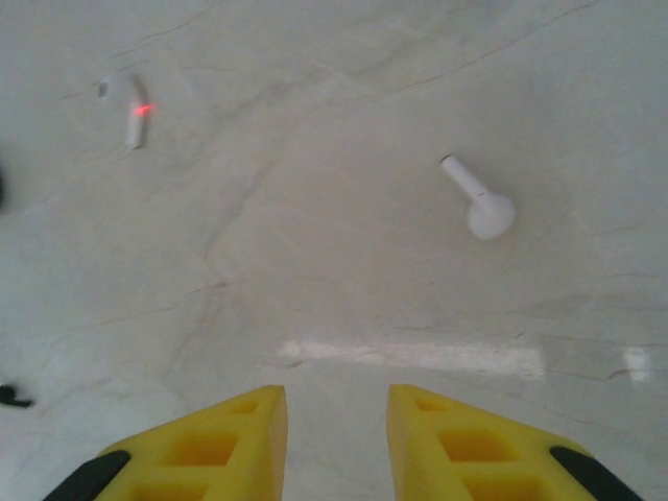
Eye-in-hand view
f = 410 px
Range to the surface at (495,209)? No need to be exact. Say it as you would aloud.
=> fifteen centimetres
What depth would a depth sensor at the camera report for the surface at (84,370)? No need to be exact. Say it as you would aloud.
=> twenty-eight centimetres
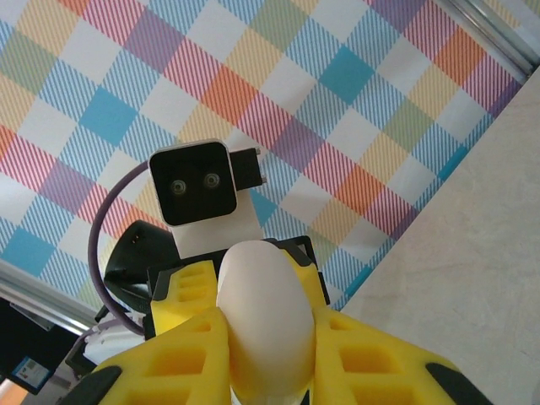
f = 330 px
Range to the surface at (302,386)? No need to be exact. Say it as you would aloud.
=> eight centimetres
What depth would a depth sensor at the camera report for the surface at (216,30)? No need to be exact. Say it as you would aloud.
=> sixty-four centimetres
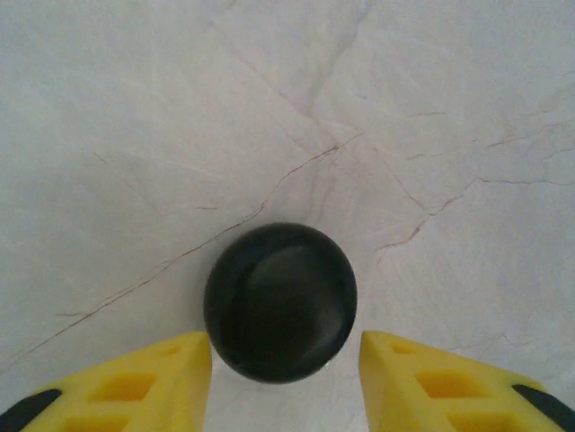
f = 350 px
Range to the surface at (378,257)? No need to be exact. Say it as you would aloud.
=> fourteen centimetres
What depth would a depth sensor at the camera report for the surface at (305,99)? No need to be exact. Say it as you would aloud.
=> twelve centimetres
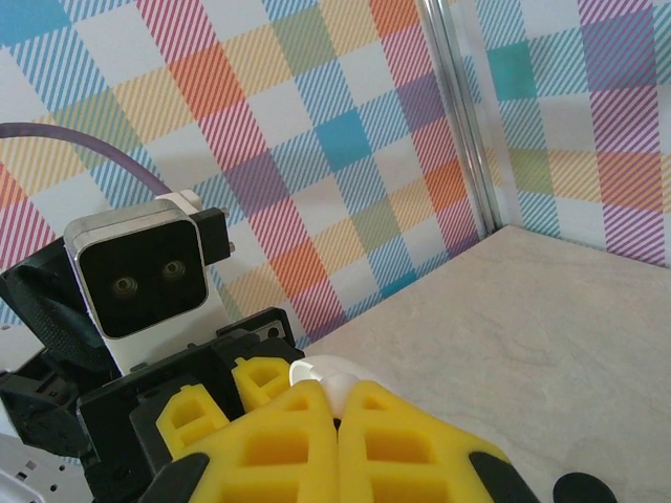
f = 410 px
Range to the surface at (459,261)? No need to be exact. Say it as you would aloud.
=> eighty centimetres
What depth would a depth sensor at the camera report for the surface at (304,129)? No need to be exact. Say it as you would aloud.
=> seventy centimetres
